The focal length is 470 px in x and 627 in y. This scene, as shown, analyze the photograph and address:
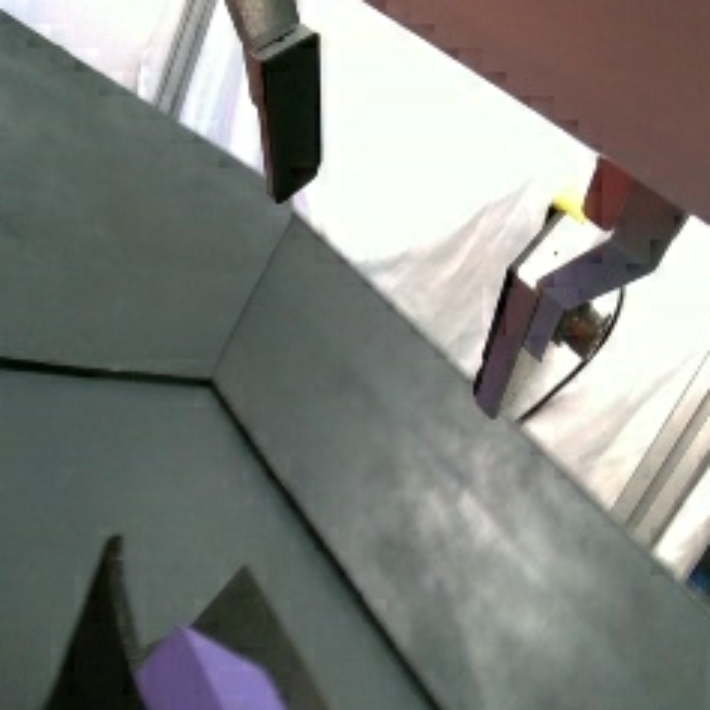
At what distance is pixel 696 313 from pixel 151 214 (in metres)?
0.550

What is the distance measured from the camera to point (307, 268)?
22.70 inches

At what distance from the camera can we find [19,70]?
0.364m

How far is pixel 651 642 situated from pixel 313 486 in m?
0.289

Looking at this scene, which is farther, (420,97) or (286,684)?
(420,97)

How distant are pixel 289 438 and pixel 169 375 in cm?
12.6

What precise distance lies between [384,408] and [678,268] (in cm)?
33.0

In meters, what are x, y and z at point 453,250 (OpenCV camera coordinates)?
(0.124, -0.099, 0.591)

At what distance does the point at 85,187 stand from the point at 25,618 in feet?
0.902

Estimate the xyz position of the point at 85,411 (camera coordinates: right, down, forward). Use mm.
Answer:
(-210, 33, 362)

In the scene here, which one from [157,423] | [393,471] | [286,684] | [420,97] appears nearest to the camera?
[286,684]

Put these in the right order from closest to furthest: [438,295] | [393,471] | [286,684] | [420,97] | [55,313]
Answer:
[286,684] < [55,313] < [393,471] < [438,295] < [420,97]

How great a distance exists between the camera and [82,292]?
389 millimetres

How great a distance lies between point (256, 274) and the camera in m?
0.564

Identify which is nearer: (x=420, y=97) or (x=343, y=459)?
(x=343, y=459)

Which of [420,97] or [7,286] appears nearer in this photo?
[7,286]

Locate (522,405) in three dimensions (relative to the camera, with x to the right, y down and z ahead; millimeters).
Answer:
(198, 45, 554)

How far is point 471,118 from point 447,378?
277 mm

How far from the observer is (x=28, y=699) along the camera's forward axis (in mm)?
206

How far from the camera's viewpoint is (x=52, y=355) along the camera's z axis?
0.366 m

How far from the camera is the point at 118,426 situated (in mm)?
372

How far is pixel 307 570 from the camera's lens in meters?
0.381

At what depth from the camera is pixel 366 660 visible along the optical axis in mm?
346
